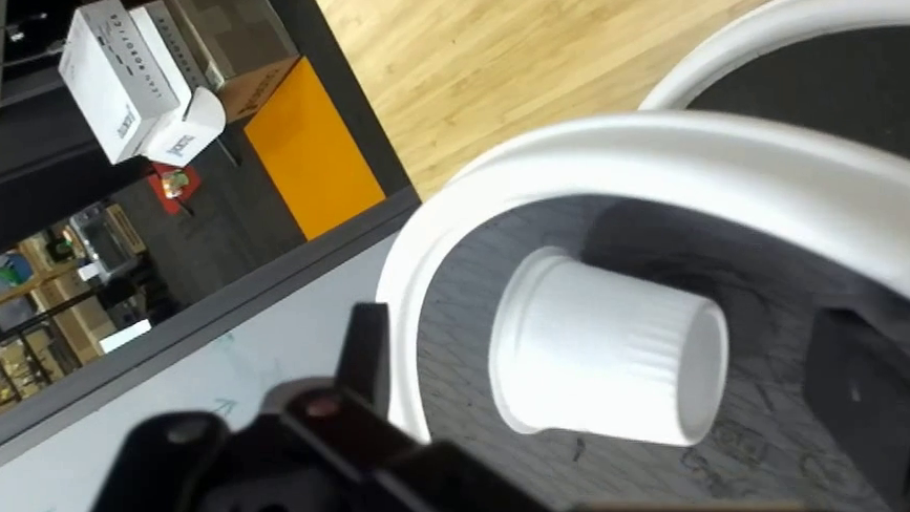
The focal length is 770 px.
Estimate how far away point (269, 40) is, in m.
2.116
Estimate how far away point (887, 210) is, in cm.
14.9
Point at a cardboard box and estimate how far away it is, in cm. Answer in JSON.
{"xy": [233, 32], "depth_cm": 205.7}
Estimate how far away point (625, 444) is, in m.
0.244
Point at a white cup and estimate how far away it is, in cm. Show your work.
Position in the image: (611, 343)
Edge pixels: (602, 434), (615, 273)
Size in pixels = √((615 − 602)² + (434 − 273)²) = 162 px
Real size ≈ 4.0 cm
Distance = focal length × real size / size in pixels = 770 × 4.0 / 162 = 19.0 cm
